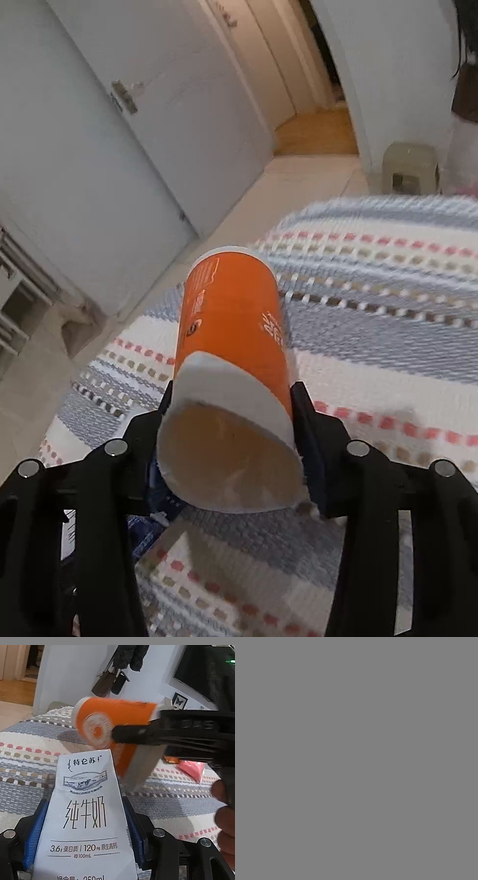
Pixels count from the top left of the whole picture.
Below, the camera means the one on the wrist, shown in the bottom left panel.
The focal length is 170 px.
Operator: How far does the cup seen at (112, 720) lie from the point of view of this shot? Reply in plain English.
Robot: Roughly 0.6 ft from the viewpoint.
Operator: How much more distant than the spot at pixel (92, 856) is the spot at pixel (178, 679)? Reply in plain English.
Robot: 4.8 ft behind.
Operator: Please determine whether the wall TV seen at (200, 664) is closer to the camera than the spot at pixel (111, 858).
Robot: No
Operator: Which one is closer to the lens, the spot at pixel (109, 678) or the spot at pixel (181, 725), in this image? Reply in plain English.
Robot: The spot at pixel (181, 725) is in front.
